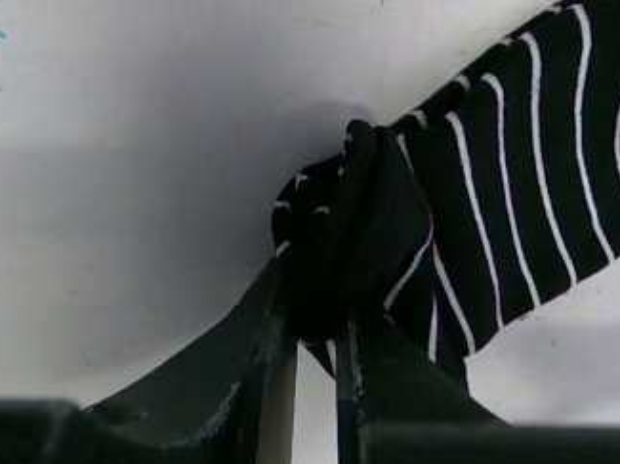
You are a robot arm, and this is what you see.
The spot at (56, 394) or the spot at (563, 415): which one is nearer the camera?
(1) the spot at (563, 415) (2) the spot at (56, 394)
(2)
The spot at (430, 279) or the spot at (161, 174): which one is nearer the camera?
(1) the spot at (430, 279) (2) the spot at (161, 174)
(2)
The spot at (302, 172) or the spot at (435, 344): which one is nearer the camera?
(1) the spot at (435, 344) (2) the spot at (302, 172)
(2)
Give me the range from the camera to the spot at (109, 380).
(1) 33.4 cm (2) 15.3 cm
(2)
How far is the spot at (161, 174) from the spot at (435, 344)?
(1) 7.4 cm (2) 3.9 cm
(1)
